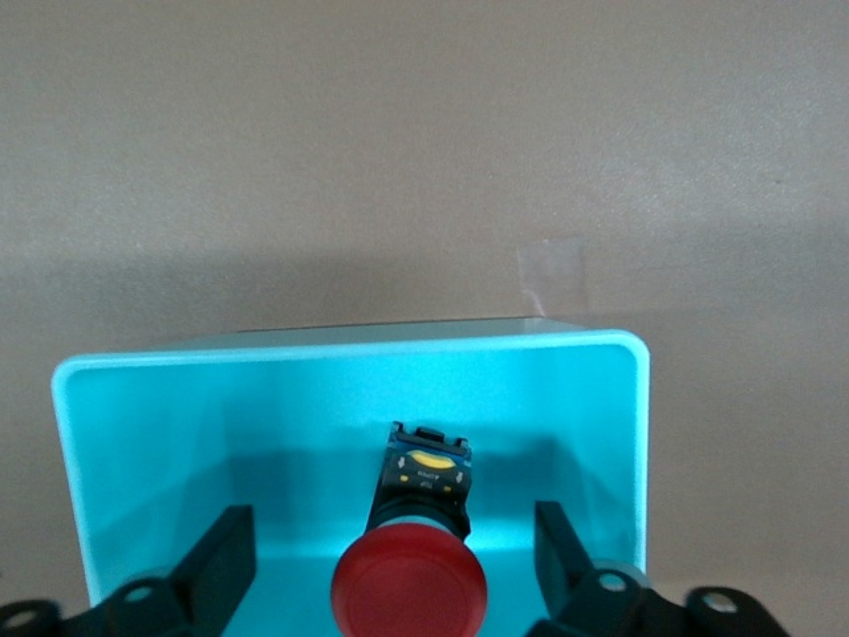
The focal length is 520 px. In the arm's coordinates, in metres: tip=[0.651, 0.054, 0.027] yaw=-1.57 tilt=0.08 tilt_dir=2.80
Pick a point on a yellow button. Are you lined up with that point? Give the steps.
Yellow button: at (426, 458)
Going straight down, the gripper lands at: (396, 518)
Offset right in the image ≈ 0.010 m
Offset up in the image ≈ 0.021 m
Image right, in the arm's axes = (cos(yaw), sin(yaw)) = (cos(-1.57), sin(-1.57)) = (0.001, -1.000)
Image up, in the arm's axes = (-sin(yaw), cos(yaw)) = (1.000, 0.001)
Move = offset right × image right + offset up × image up = 0.010 × (0.001, -1.000) + 0.021 × (1.000, 0.001) = (0.021, -0.010) m
New position = tip + move = (0.651, 0.054) + (0.021, -0.010) = (0.672, 0.044) m
Length of the move = √(0.021² + (-0.010)²) = 0.023 m
Lined up (within 0.02 m)? 0.023 ≥ 0.02, so no
